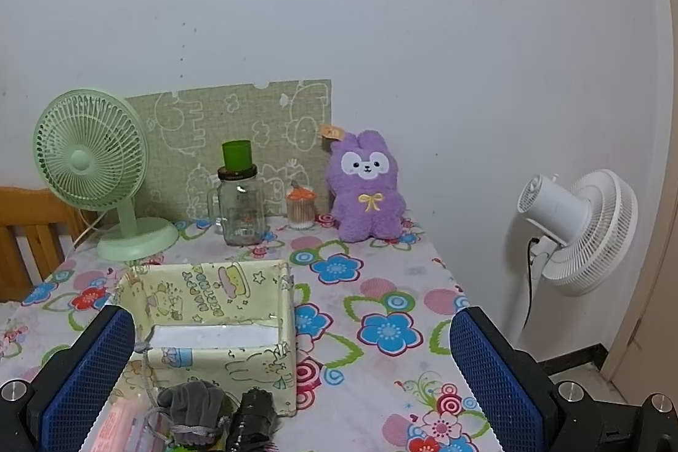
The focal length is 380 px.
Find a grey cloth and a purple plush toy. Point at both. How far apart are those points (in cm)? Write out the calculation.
Grey cloth: pixel (194, 405), depth: about 27.7 cm
Purple plush toy: pixel (361, 175), depth: about 69.0 cm
Gap in the image plane: about 30.2 cm
Depth gap = 69.0 - 27.7 = 41.3 cm
Total distance = sqrt(gap in the image plane^2 + depth gap^2) = sqrt(30.2^2 + 41.3^2) = 51.2 cm
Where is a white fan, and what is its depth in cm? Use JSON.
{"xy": [587, 221], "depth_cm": 61.4}
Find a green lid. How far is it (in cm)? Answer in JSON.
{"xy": [238, 158], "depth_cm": 65.8}
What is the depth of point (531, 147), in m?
0.78
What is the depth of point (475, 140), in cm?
77.5
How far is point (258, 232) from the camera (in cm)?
70.4
